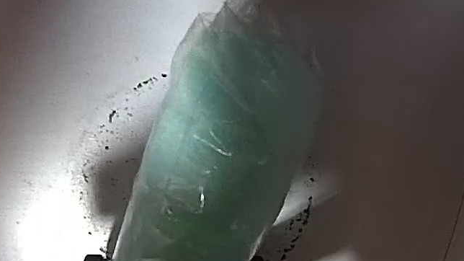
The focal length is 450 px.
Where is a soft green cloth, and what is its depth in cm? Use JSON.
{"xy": [228, 143], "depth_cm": 9.2}
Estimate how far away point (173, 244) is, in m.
0.10
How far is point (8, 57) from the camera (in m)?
0.13
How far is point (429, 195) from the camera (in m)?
0.13
